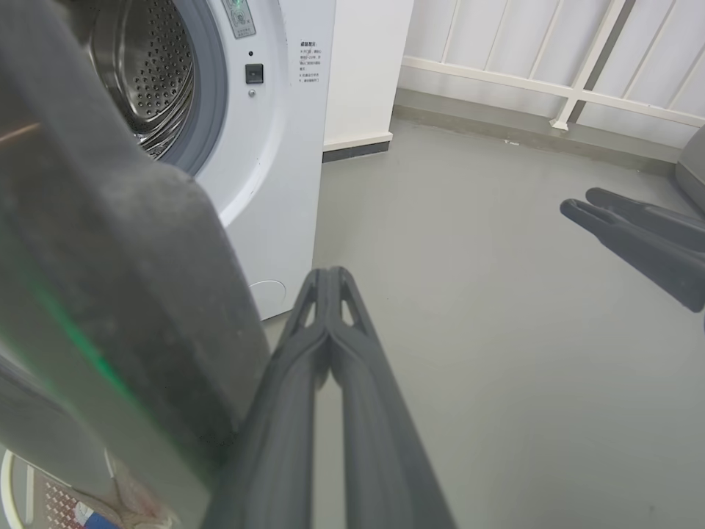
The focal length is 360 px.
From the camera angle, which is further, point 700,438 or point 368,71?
point 368,71

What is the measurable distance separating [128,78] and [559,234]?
1.20 meters

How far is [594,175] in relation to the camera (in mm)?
1505

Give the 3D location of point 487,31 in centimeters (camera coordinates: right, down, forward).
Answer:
(62.0, -107.7, 163.1)

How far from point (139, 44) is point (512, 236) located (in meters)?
1.04

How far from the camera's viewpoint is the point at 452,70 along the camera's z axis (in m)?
1.76

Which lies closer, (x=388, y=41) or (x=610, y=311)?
(x=610, y=311)

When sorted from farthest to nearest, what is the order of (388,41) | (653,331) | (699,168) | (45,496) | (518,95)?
(518,95) → (699,168) → (388,41) → (653,331) → (45,496)

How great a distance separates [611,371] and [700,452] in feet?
0.63

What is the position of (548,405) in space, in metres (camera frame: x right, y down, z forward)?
(0.371, 0.267, 0.693)

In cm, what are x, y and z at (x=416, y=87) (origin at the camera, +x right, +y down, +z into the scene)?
(33.0, -93.3, 188.0)

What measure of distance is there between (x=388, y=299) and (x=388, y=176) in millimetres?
579

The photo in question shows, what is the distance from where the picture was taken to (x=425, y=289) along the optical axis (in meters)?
0.89

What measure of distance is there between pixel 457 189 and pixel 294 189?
865mm

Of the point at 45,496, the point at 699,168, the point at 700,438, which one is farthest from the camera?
the point at 699,168

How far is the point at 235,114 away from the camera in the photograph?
1.445 ft

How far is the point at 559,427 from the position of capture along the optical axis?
2.172 feet

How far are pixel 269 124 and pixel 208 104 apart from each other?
0.271 ft

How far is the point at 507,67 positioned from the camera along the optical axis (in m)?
1.71

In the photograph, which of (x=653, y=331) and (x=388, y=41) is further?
(x=388, y=41)

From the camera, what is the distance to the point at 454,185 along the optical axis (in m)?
1.28

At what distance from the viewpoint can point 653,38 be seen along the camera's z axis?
1.45 metres

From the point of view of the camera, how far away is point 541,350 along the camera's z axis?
2.584 ft
